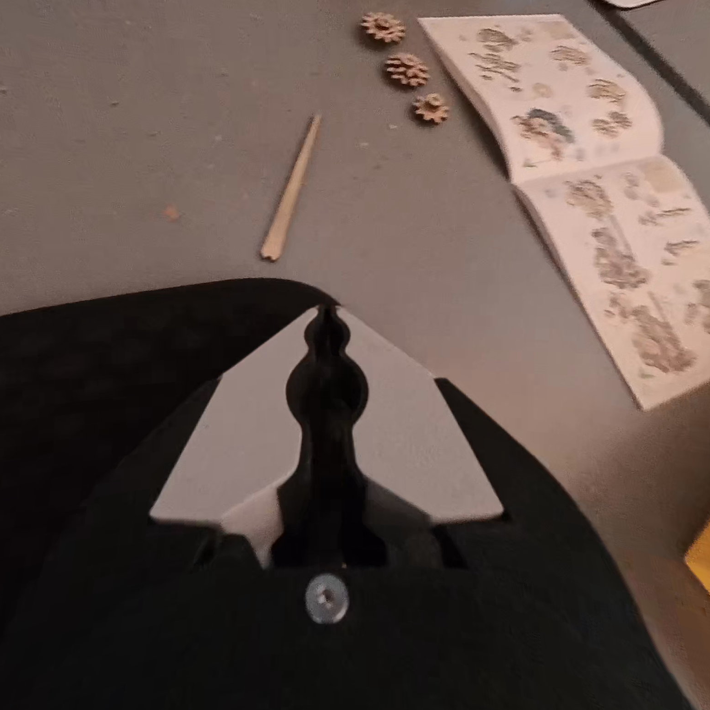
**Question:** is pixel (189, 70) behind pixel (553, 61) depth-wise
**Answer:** no

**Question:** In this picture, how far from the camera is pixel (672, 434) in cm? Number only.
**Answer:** 21.4

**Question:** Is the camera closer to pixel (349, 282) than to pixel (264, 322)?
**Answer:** no

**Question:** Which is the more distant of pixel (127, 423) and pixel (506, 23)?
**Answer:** pixel (506, 23)

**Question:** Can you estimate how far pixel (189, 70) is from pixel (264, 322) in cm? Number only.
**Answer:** 17.2

